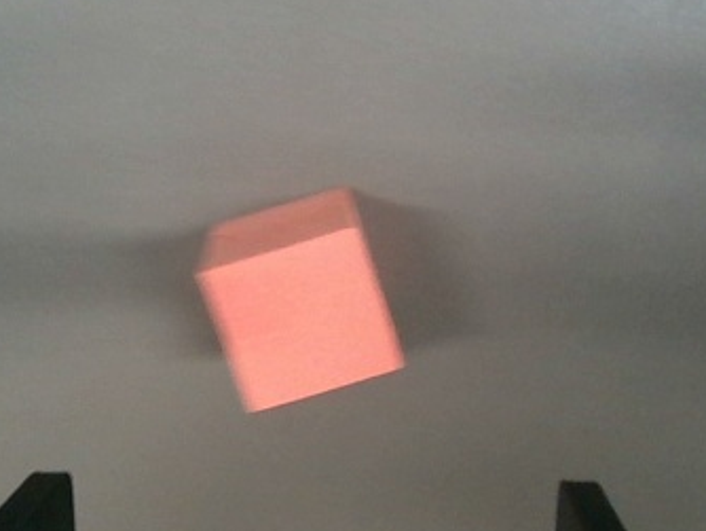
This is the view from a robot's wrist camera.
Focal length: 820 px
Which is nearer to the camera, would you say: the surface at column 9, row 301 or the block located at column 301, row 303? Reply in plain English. Of the surface at column 9, row 301 and the block located at column 301, row 303, nearest the camera position is the block located at column 301, row 303.
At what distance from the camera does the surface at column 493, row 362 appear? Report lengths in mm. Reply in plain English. The surface at column 493, row 362 sits 380 mm from the camera.
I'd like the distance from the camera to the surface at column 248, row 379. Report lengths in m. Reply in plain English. The surface at column 248, row 379 sits 0.307 m from the camera.
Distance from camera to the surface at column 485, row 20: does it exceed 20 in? no
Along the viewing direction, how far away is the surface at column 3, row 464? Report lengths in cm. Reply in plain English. Relative to the camera, the surface at column 3, row 464 sits at a depth of 38.2 cm.
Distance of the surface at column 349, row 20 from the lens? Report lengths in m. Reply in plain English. Measured from the camera, the surface at column 349, row 20 is 0.326 m away.
